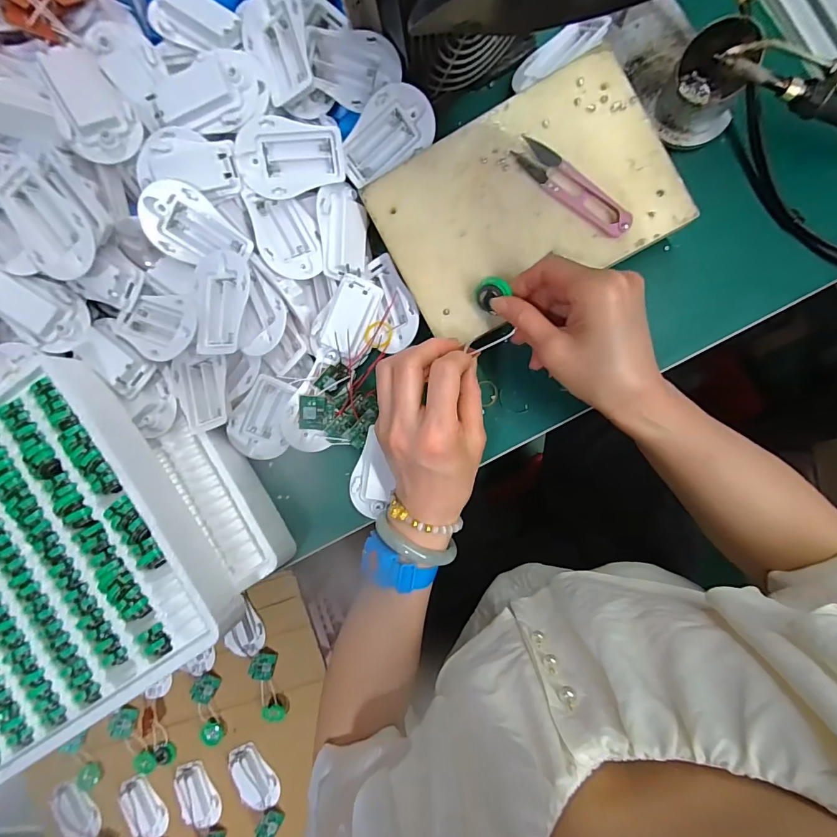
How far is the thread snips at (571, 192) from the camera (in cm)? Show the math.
Endpoints: (522, 138), (631, 226)
True size ~ 10.4 cm
Size in pixels = sqrt((631 - 522)**2 + (226 - 138)**2) = 140 px
Focal length ~ 410 px
Distance from the camera = focal length * true size / size in pixels = 410 * 10.4 / 140 = 30.5 cm
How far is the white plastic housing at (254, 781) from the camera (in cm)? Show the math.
Endpoints: (240, 745), (269, 809)
True size ~ 8.7 cm
Size in pixels = sqrt((269 - 240)**2 + (809 - 745)**2) = 70 px
Distance from the camera = focal length * true size / size in pixels = 410 * 8.7 / 70 = 51.0 cm
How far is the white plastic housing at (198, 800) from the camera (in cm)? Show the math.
Endpoints: (188, 762), (207, 830)
True size ~ 8.8 cm
Size in pixels = sqrt((207 - 188)**2 + (830 - 762)**2) = 71 px
Distance from the camera = focal length * true size / size in pixels = 410 * 8.8 / 71 = 50.8 cm
